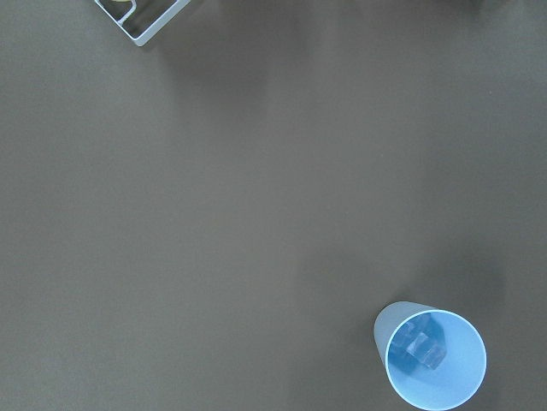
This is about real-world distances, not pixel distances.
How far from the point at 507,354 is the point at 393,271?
0.136m

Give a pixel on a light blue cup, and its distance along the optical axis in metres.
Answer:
[384, 330], 0.337 metres

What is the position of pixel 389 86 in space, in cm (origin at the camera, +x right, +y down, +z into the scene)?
(11.4, -12.0, 39.4)

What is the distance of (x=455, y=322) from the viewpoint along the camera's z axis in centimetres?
33.3

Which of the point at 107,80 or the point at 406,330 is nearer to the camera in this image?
the point at 406,330

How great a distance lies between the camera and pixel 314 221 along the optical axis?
0.389 meters

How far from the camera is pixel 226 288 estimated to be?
38.6 centimetres

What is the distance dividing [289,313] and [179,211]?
0.146 m

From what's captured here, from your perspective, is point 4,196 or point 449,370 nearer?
point 449,370

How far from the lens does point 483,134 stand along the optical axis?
0.392 metres

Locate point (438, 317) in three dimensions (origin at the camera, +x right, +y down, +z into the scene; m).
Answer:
(0.147, 0.098, 0.357)

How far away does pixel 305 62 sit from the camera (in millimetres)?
395

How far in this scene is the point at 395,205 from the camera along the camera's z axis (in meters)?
0.389

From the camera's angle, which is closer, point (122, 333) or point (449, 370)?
point (449, 370)

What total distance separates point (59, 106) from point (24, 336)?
8.94 inches

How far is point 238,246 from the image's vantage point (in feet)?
1.272

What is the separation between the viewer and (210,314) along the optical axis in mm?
385

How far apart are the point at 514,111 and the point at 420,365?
0.262m
